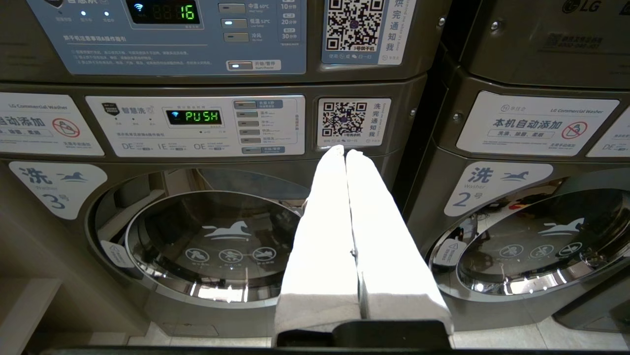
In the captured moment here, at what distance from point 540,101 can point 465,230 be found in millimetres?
321

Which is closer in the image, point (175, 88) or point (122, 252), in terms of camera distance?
point (175, 88)

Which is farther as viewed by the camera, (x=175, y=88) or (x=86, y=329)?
(x=86, y=329)

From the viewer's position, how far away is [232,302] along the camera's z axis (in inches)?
30.25

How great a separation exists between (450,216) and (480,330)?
0.79 meters

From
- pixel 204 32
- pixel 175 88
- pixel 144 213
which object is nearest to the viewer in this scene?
pixel 204 32

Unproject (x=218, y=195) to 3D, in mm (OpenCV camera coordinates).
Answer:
(-182, 29, 603)

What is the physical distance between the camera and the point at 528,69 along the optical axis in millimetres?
407

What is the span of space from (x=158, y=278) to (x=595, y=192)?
93.7 centimetres

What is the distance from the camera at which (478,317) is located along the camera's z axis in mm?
1050

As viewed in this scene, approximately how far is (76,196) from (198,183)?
8.87 inches

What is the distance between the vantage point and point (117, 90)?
39.7 cm

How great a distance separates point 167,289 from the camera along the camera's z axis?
759 mm

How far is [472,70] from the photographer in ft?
1.42

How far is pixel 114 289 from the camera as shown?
879 millimetres

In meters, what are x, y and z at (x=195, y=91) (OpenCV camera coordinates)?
(-0.151, -0.110, 0.404)

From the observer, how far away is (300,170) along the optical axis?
0.52 metres

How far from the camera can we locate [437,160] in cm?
55.2

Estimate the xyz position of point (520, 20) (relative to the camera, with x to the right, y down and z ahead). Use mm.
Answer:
(236, -183, 371)

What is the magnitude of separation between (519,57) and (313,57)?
0.836ft

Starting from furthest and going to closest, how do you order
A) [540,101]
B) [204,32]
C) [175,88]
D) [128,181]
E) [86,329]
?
[86,329] → [128,181] → [540,101] → [175,88] → [204,32]

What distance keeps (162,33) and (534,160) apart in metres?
0.57

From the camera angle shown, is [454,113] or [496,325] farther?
[496,325]
